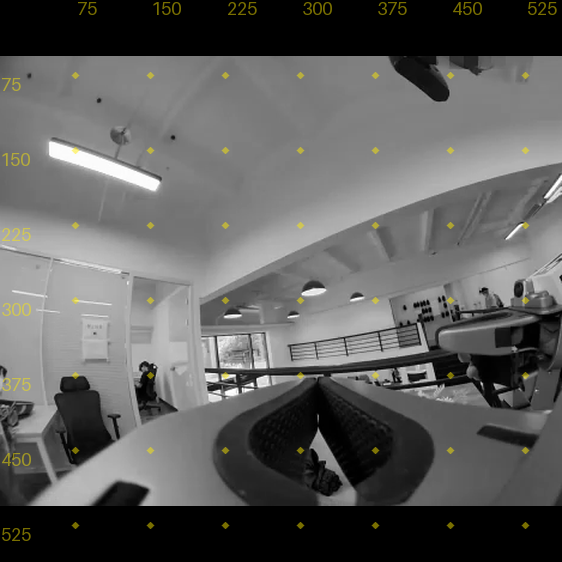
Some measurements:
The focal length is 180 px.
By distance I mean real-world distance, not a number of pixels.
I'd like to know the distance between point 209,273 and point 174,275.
0.53m.
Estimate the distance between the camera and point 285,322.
8.06m.
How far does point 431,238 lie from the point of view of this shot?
4.45m.
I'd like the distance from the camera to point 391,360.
1.14m.
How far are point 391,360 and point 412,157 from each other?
1.73m.
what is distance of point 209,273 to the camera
2.87m.
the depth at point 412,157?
1.13m.
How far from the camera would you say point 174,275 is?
2.63m.
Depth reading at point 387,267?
6.18m.
